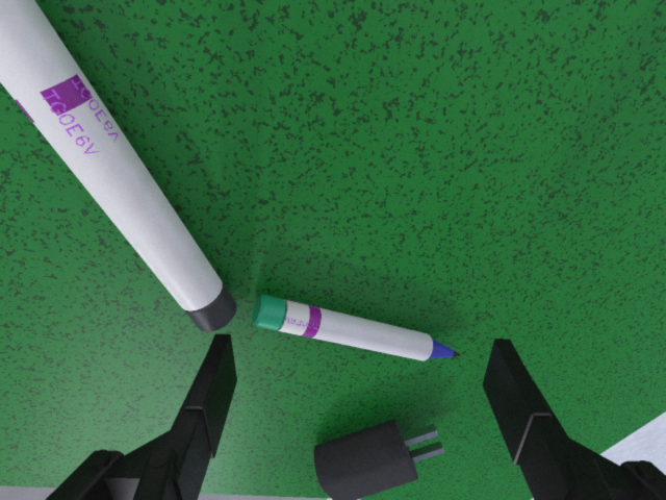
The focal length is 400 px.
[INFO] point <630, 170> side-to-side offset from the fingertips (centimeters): right 10
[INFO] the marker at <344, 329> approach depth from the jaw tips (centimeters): 1
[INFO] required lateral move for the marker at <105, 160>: left
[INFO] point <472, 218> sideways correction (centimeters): right 4
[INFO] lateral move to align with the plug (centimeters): right 1
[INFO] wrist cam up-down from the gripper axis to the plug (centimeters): down 8
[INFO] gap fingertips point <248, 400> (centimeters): 7
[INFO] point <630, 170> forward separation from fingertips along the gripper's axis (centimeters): 3
